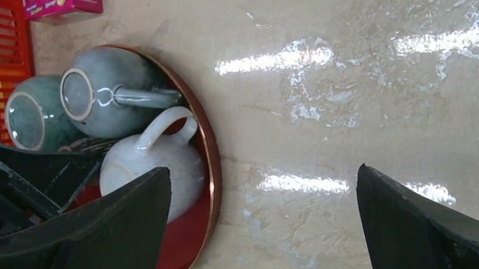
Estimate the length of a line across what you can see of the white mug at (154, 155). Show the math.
Actual size ≈ 9.0 cm
Edges: (119, 141), (204, 176)
Size in the image = √((204 − 119)² + (176 − 141)²) = 92 px
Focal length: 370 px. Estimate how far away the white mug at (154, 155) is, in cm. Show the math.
Depth = focal length × actual size ÷ size in the image = 370 × 9.0 ÷ 92 = 36.2 cm
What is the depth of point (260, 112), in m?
0.362
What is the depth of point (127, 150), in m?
0.345
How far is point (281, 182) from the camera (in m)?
0.360
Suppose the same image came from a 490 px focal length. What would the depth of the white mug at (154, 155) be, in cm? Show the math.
Depth = focal length × actual size ÷ size in the image = 490 × 9.0 ÷ 92 = 47.9 cm
